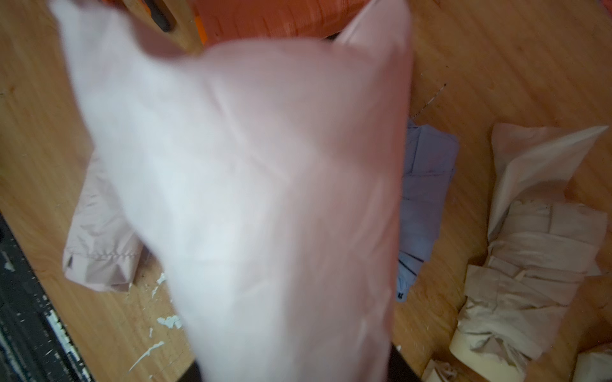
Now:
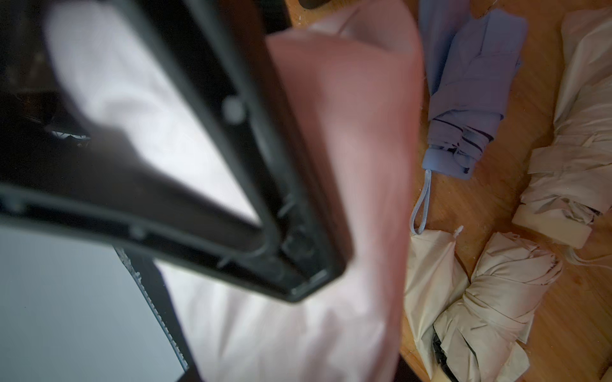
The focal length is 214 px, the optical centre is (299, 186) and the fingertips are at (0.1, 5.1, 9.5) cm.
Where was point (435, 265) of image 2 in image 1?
out of view
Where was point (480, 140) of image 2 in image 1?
[414, 265]
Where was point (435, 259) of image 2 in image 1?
out of view
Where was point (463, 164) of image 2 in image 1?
[399, 289]
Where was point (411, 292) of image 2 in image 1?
out of view
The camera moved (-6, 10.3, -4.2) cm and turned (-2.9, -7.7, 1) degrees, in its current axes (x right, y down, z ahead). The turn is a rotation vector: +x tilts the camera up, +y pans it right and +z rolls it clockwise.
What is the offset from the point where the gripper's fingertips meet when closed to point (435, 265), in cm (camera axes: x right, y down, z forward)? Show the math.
In image 1: out of view, so can't triangulate
Estimated depth ≈ 25.0 cm
Right of the camera ≈ 15.9 cm
Down from the camera ≈ 8.7 cm
Offset = (right, down, depth) − fingertips = (15.9, 8.7, 25.0) − (0.1, 5.1, 9.5) = (15.8, 3.6, 15.5) cm
Is that point where the fingertips would close? no
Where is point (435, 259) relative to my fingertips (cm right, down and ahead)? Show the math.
In image 1: out of view, so can't triangulate
Estimated depth ≈ 25.0 cm
Right of the camera ≈ 16.0 cm
Down from the camera ≈ 8.0 cm
Offset = (right, down, depth) − fingertips = (16.0, 8.0, 25.0) − (0.1, 5.1, 9.5) = (15.9, 2.9, 15.5) cm
Is that point where the fingertips would close? no
